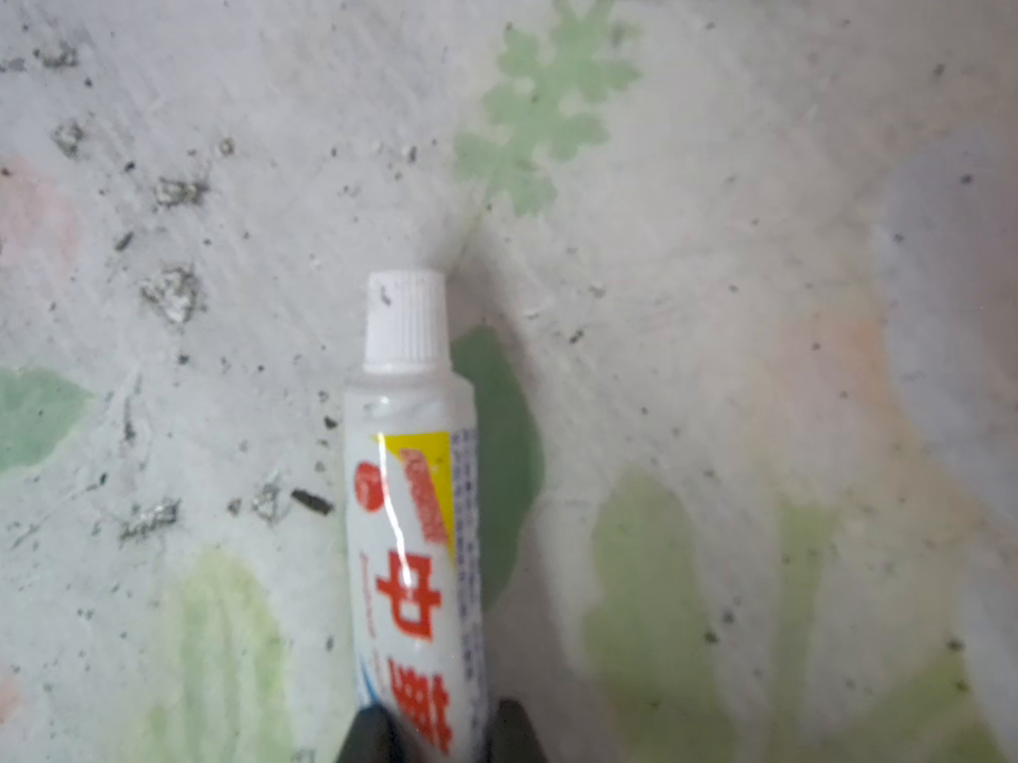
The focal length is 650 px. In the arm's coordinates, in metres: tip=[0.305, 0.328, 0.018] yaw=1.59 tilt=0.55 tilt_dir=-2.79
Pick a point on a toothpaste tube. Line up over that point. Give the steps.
Toothpaste tube: at (412, 519)
Where the gripper would land: (438, 732)
Error right in the image ~ -0.001 m
Error up in the image ~ 0.031 m
Image right, in the arm's axes = (cos(yaw), sin(yaw)) = (cos(1.59), sin(1.59)) = (-0.019, 1.000)
Image up, in the arm's axes = (-sin(yaw), cos(yaw)) = (-1.000, -0.019)
Move = error right * image right + error up * image up = -0.001 * (-0.019, 1.000) + 0.031 * (-1.000, -0.019) = (-0.031, -0.002) m
Target = tip + move = (0.305, 0.328) + (-0.031, -0.002) = (0.274, 0.326) m
Length of the move = sqrt((-0.031)**2 + (-0.002)**2) = 0.031 m
Lined up already (within 0.02 m)? 0.031 >= 0.02, so no
